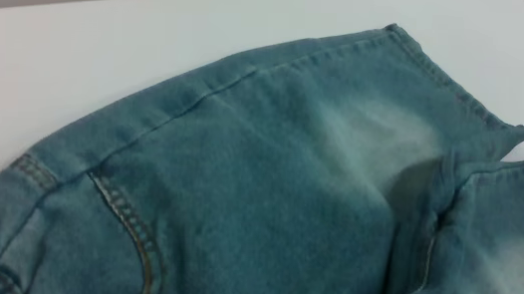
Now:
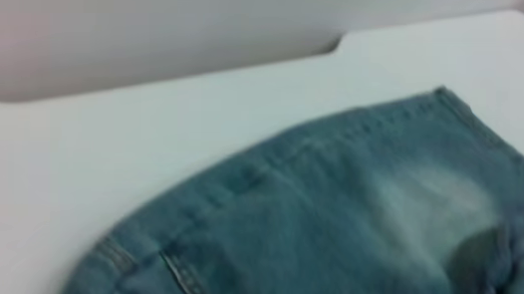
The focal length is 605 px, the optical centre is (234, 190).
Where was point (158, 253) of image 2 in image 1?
[86, 173]
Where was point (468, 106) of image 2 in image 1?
[418, 42]
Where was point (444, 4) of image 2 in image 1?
out of view
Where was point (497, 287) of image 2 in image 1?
[439, 212]
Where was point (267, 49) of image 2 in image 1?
out of view
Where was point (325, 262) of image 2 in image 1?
[265, 187]
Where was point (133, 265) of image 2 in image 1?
[57, 184]
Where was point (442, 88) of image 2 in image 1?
[394, 25]
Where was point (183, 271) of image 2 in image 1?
[113, 192]
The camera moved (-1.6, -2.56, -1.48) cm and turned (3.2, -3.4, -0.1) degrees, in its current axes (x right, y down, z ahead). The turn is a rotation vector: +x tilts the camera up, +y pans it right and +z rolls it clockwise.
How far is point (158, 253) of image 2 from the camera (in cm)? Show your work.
Same point in image 1: (86, 173)
Lens distortion: small
Corrected for the turn = (86, 173) rotated by (-3.2, 3.4, 0.1) degrees = (124, 207)
Disparity in y = 207 − 253 = -46 px
Pixels from centre = 207 − 190 = 17 px
Depth = (focal length × move down − pixels from centre × move ahead) ÷ disparity = (605 × (-2.56) − 17 × (-1.48)) ÷ (-46) = (-1548.8 − (-25.16)) ÷ (-46) = -1523.64 ÷ (-46) = 33.1 cm
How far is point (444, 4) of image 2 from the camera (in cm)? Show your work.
Same point in image 1: out of view, so can't triangulate
Estimated depth ≈ 67.6 cm
